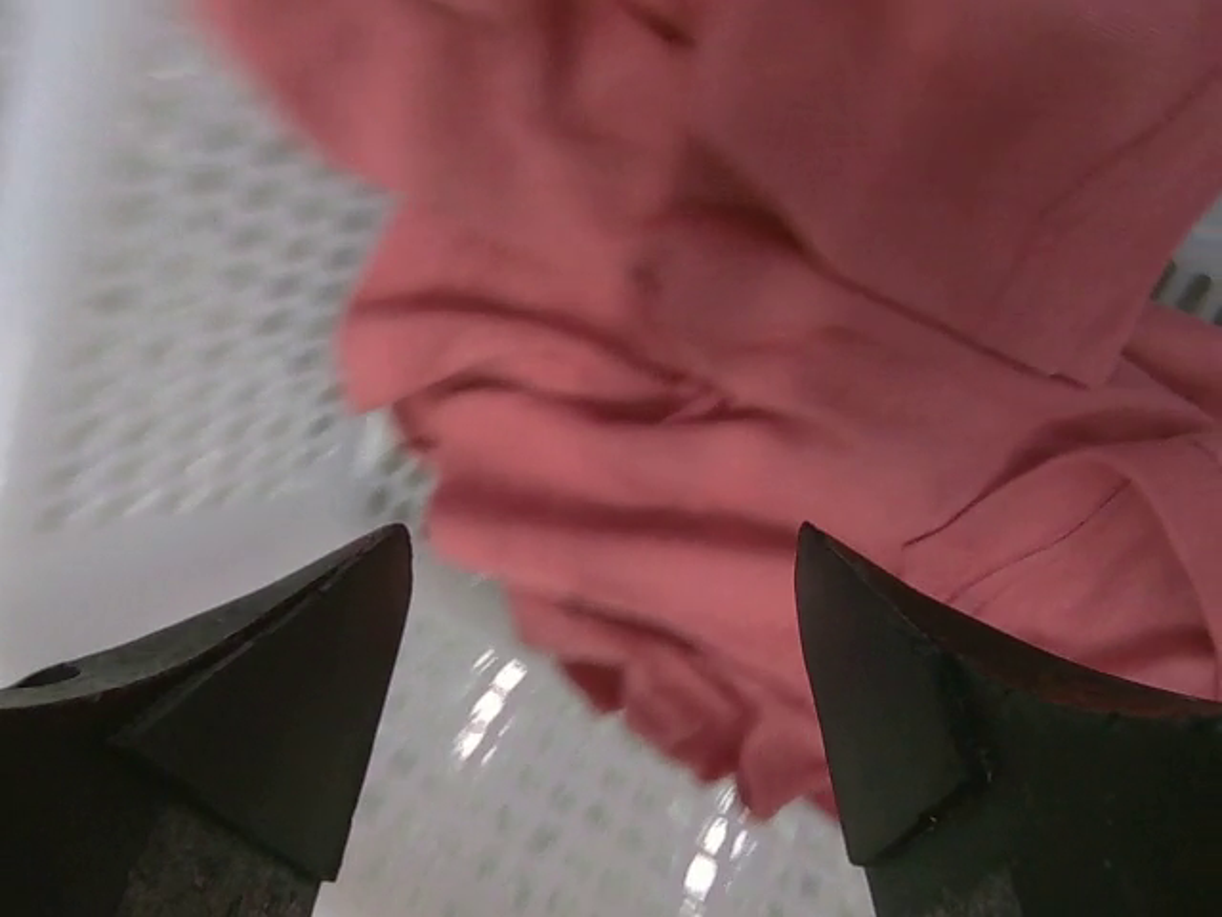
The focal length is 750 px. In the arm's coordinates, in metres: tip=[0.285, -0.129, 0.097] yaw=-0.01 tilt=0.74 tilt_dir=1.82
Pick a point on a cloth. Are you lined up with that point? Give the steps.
Cloth: at (728, 272)
Where the gripper would land, going straight down: (664, 483)
Gap right in the picture ≈ 0.019 m
Gap up in the picture ≈ 0.056 m
Picture right, in the arm's axes = (cos(yaw), sin(yaw)) = (cos(-0.01), sin(-0.01)) = (1.000, -0.010)
Picture up, in the arm's axes = (-sin(yaw), cos(yaw)) = (0.010, 1.000)
Move = gap right × picture right + gap up × picture up = 0.019 × (1.000, -0.010) + 0.056 × (0.010, 1.000) = (0.020, 0.056) m
Goal = tip + move = (0.285, -0.129) + (0.020, 0.056) = (0.305, -0.073) m
Distance to move = √(0.020² + 0.056²) = 0.059 m
Lined up (within 0.02 m)? 0.059 ≥ 0.02, so no
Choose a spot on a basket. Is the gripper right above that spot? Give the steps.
Basket: at (184, 457)
Where the gripper would land, going straight down: (664, 483)
Gap right in the picture ≈ -0.113 m
Gap up in the picture ≈ 0.012 m
Picture right, in the arm's axes = (cos(yaw), sin(yaw)) = (cos(-0.01), sin(-0.01)) = (1.000, -0.010)
Picture up, in the arm's axes = (-sin(yaw), cos(yaw)) = (0.010, 1.000)
Move = gap right × picture right + gap up × picture up = -0.113 × (1.000, -0.010) + 0.012 × (0.010, 1.000) = (-0.113, 0.013) m
Goal = tip + move = (0.285, -0.129) + (-0.113, 0.013) = (0.172, -0.116) m
Distance to move = √((-0.113)² + 0.013²) = 0.114 m
Lined up (within 0.02 m)? 0.114 ≥ 0.02, so no
